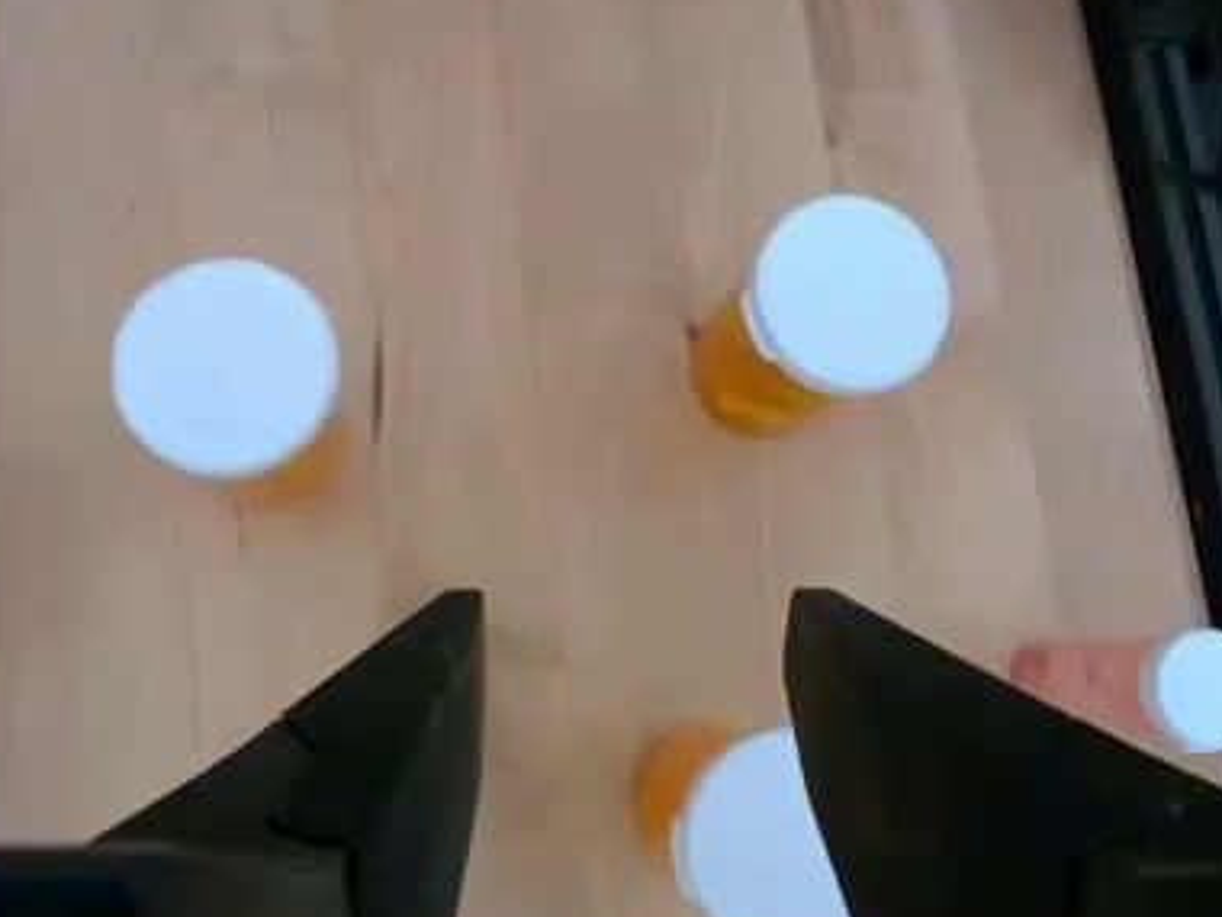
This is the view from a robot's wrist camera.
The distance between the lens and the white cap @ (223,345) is 204 mm.
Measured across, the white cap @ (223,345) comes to 43 mm.
